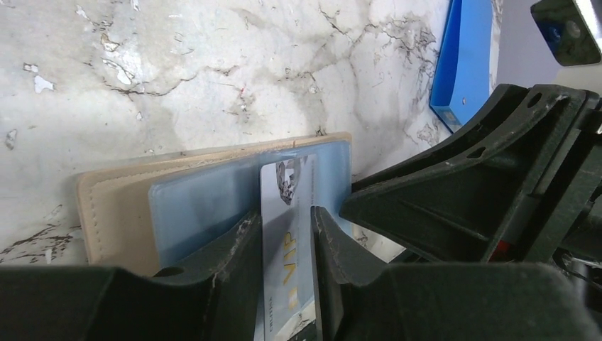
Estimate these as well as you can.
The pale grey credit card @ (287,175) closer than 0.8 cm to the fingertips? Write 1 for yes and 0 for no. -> 0
